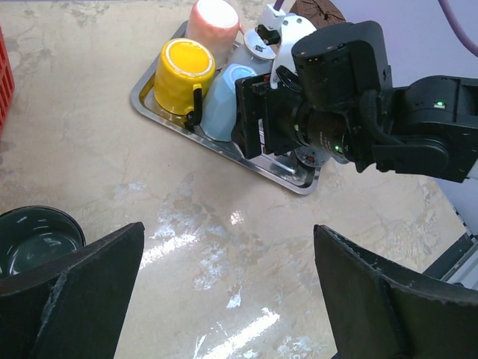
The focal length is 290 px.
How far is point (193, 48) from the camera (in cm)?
43.7
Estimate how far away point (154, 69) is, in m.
0.492
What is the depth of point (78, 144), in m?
0.405
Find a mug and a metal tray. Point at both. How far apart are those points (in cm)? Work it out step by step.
Mug: pixel (187, 66), depth ≈ 41.8 cm
Metal tray: pixel (282, 170), depth ≈ 51.7 cm
Offset across the image ≈ 20.9 cm
Depth offset = 51.7 − 41.8 = 9.9 cm
Total distance = √(offset across the image² + depth offset²) = √(20.9² + 9.9²) = 23.1 cm
